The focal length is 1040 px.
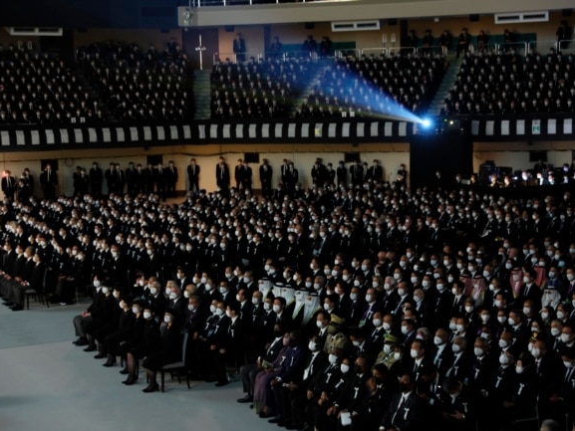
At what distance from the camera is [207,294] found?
18079 mm

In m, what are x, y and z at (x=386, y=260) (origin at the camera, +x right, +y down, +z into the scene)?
(1.86, 0.85, 19.53)

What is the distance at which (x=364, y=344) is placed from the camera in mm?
14374

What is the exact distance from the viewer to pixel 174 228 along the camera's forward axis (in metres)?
25.3

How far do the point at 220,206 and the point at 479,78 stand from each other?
41.8 feet

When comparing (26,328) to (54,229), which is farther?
(54,229)

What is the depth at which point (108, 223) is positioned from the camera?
86.4ft

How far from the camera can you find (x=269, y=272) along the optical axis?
1964cm

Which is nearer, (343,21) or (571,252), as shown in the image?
(571,252)

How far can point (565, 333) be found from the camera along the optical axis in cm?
1326

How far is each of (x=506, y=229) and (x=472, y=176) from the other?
25.0 ft

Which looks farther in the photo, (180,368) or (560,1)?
(560,1)

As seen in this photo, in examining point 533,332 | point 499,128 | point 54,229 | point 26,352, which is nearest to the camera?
point 533,332

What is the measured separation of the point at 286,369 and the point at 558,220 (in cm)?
1200

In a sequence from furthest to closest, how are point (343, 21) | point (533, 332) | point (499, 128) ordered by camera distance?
point (343, 21), point (499, 128), point (533, 332)

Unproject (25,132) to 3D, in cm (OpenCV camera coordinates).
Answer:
(-925, -292, 3654)

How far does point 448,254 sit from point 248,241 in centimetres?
595

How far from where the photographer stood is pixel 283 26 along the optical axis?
1797 inches

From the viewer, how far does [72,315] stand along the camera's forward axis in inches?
843

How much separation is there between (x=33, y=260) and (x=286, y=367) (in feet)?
32.5

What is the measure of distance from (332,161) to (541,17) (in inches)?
378

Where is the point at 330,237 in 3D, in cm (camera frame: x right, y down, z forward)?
(96, 49, 2325)

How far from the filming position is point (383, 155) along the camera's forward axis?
130ft
